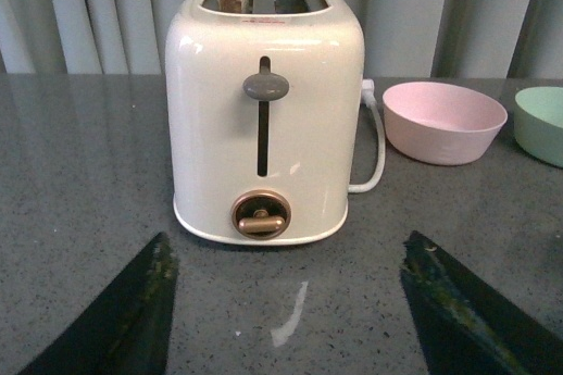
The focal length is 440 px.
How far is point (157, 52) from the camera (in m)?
0.62
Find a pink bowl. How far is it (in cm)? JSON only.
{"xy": [457, 137], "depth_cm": 39.1}
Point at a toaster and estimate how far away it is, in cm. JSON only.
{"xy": [264, 80], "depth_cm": 23.1}
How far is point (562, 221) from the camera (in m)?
0.35
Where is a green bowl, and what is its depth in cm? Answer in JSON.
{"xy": [561, 132], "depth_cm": 39.8}
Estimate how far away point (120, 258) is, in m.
0.31
